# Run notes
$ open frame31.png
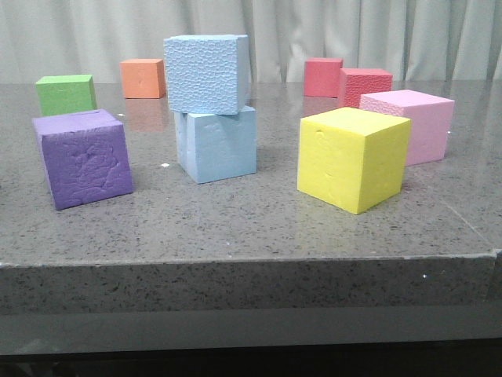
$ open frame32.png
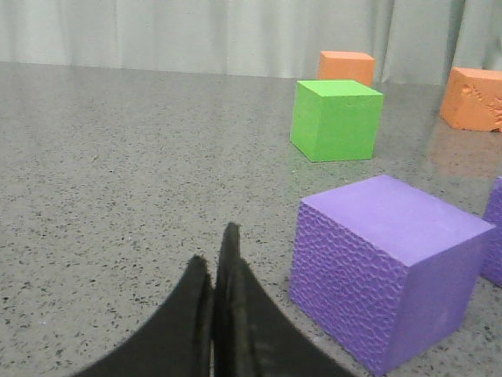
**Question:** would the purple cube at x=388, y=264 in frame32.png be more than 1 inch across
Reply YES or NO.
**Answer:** YES

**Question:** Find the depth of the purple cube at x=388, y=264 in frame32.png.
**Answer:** Somewhere near 7 inches.

